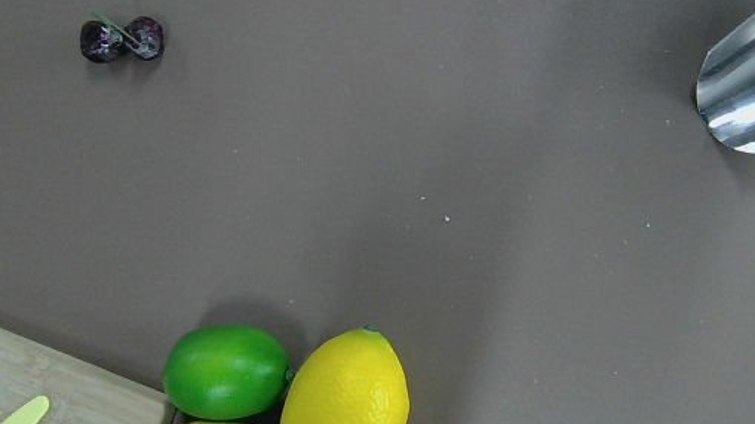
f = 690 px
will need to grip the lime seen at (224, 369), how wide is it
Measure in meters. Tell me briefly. It's about 0.068 m across.
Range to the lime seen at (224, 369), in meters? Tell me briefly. About 0.373 m.
